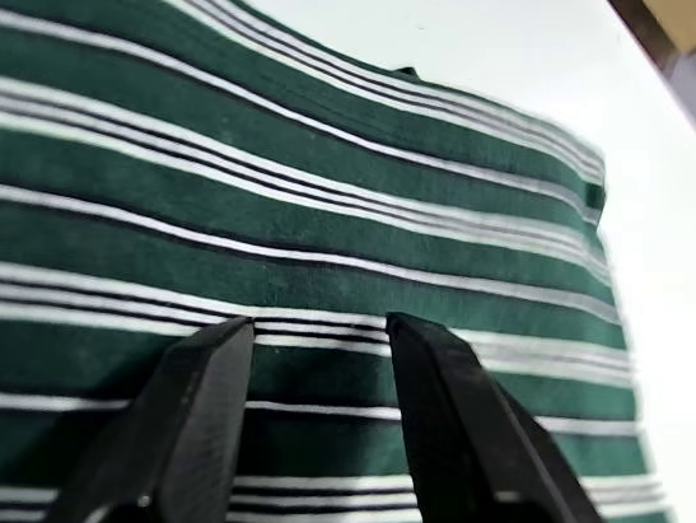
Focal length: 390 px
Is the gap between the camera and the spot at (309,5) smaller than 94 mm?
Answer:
no
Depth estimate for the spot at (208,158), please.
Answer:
From the lens, the spot at (208,158) is about 106 mm away.
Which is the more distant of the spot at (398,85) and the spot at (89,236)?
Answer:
Checking the spot at (398,85) against the spot at (89,236), the farther from the camera turns out to be the spot at (398,85).
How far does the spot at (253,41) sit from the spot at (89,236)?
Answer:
The direct distance between the spot at (89,236) and the spot at (253,41) works out to 77 mm.
